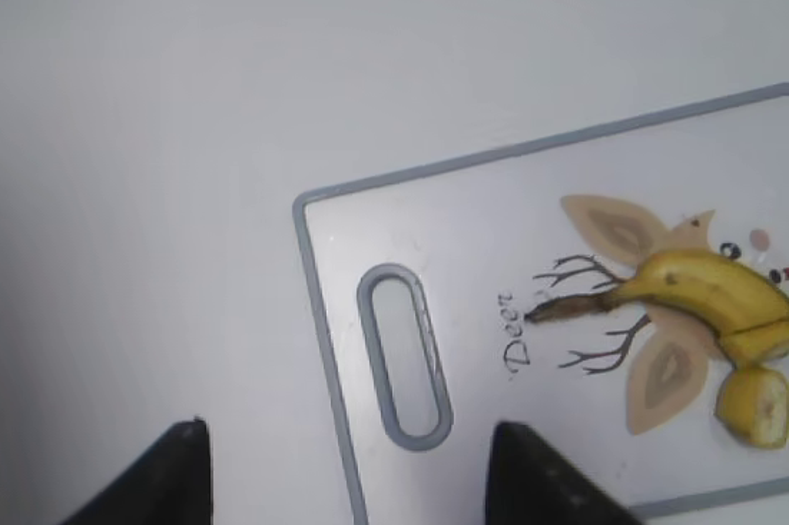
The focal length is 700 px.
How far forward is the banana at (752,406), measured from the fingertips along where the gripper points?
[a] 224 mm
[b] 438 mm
a
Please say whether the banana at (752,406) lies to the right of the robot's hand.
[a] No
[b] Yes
b
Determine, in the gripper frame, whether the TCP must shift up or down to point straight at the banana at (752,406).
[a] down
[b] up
a
